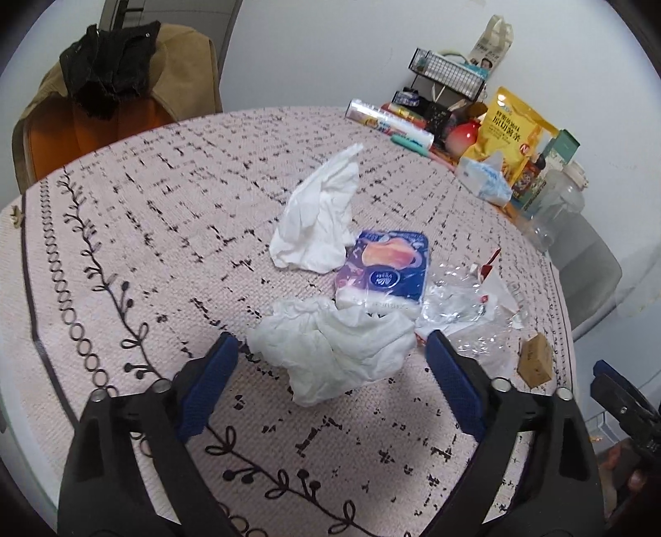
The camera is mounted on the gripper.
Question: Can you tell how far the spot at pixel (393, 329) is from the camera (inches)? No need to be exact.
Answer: Approximately 4 in.

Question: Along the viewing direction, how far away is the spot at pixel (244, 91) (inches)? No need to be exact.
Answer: Roughly 48 in.

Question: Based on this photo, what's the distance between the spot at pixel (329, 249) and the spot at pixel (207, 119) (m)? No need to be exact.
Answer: They're about 0.30 m apart.

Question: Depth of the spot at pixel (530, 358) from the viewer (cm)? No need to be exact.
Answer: It's 17 cm away.

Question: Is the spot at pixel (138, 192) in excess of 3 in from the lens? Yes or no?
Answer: yes

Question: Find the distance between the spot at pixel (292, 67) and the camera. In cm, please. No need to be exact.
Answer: Around 100 cm.

